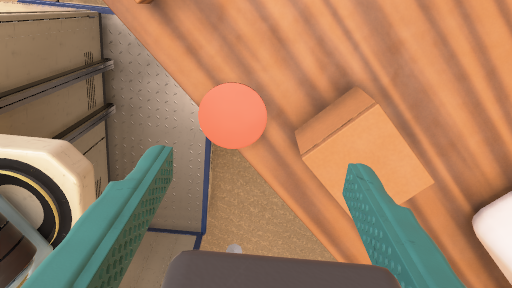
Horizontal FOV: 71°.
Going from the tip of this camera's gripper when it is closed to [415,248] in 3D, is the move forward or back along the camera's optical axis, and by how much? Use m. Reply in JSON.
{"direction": "back", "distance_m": 0.061}

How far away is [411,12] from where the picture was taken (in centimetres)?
46.7

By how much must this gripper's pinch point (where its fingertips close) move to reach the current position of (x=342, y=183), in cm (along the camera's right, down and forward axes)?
(10.6, 3.6, 27.6)

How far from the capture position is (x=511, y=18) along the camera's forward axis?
0.47 meters

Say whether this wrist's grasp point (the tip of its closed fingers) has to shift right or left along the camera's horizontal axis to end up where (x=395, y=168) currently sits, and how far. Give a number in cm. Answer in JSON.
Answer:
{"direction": "right", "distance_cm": 16.8}

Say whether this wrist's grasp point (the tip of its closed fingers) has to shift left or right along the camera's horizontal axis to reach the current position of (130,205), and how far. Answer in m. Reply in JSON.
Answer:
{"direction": "left", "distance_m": 0.042}

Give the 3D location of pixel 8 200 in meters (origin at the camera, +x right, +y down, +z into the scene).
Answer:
(-0.317, 0.072, 0.458)

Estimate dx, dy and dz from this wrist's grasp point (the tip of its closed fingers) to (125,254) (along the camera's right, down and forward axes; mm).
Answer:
(-41, 21, -60)

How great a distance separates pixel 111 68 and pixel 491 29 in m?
0.95

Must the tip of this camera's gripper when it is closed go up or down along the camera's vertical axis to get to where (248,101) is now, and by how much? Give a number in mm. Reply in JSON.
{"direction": "up", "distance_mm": 73}

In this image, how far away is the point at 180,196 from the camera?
1.27 m

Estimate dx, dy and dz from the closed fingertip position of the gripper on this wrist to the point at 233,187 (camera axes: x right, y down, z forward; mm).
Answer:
(-92, 162, 1263)

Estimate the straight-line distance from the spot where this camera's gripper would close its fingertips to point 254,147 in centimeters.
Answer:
37.1

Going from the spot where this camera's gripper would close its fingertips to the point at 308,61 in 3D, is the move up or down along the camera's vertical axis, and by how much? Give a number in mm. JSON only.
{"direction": "up", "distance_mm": 126}

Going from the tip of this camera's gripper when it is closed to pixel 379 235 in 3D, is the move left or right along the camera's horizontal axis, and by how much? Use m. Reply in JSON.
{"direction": "right", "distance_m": 0.039}

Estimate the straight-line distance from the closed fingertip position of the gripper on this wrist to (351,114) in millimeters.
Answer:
294

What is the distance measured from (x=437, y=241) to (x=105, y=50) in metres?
1.01

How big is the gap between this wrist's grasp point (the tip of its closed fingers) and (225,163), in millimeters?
1233

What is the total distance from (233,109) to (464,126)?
0.34m

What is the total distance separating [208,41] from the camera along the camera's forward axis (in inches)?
19.06
